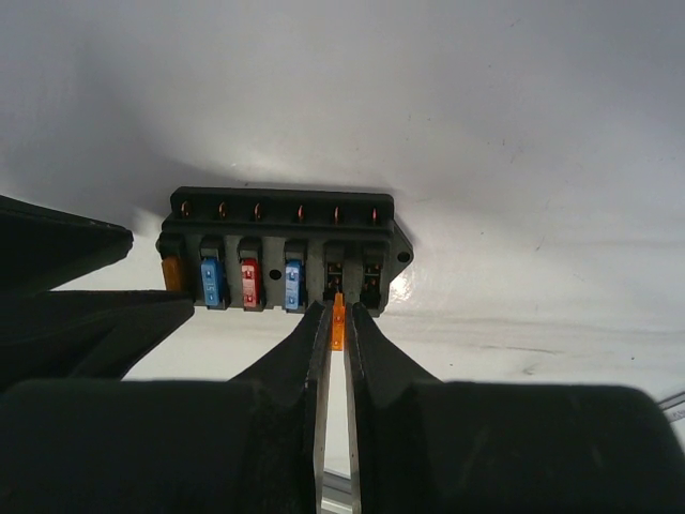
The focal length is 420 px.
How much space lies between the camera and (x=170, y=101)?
0.547 feet

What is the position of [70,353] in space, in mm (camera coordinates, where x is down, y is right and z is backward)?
(30, -87, -131)

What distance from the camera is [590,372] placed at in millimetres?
224

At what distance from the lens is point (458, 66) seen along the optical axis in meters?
0.155

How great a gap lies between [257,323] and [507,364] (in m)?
0.135

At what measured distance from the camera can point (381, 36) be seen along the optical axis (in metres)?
0.151

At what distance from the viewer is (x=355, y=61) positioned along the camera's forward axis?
0.512 feet

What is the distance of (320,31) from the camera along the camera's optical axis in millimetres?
152

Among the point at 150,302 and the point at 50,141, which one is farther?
the point at 50,141

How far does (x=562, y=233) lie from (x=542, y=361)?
7.5cm

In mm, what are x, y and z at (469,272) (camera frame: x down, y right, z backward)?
(6, 58, -198)

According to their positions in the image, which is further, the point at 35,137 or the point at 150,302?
the point at 35,137

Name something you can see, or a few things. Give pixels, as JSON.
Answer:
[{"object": "small orange fuse", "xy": [337, 328]}]

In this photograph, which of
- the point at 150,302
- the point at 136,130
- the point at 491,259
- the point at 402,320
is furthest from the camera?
the point at 402,320

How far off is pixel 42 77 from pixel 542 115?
19.7cm

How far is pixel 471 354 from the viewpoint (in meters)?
0.223

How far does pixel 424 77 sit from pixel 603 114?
0.231 ft

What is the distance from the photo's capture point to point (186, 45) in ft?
0.513
